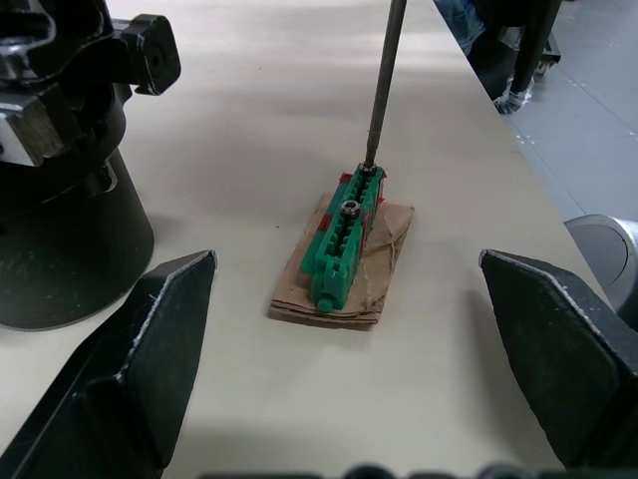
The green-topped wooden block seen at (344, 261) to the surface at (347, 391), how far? approx. 2.9cm
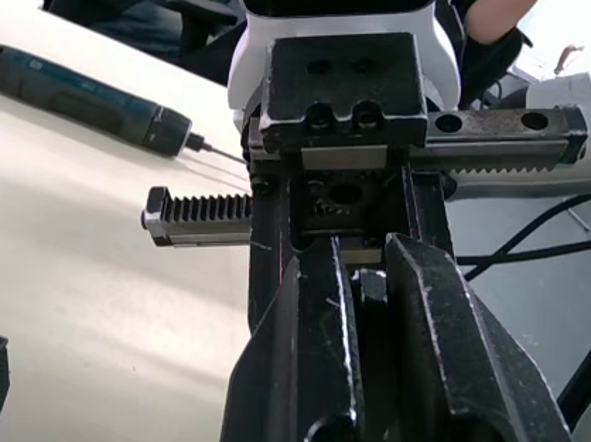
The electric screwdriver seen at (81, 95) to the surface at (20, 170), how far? approx. 9.6cm
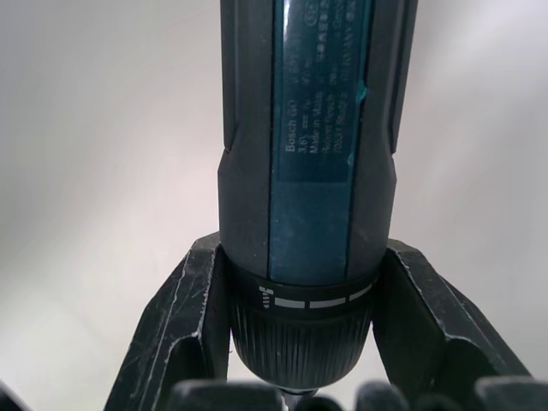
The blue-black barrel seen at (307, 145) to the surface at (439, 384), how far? approx. 5.0cm
